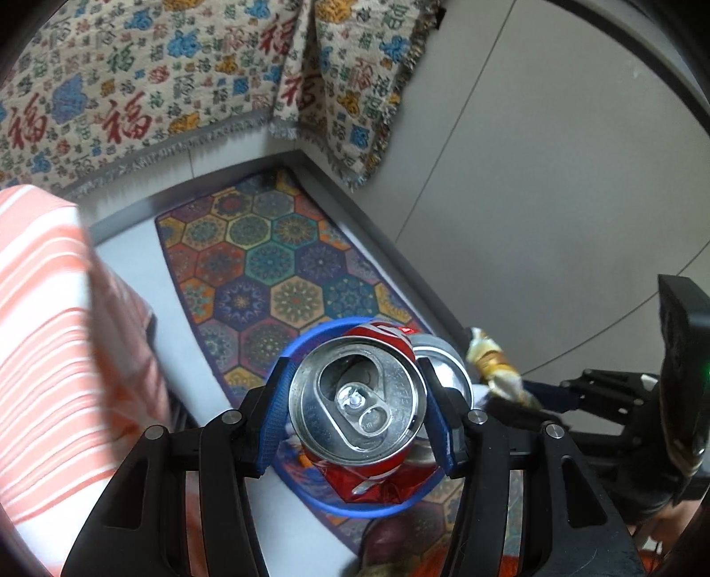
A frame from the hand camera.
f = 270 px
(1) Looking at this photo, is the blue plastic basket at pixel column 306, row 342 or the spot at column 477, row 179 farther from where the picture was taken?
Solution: spot at column 477, row 179
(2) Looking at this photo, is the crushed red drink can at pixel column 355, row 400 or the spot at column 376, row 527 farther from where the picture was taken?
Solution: spot at column 376, row 527
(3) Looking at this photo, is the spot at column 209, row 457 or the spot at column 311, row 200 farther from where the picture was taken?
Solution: spot at column 311, row 200
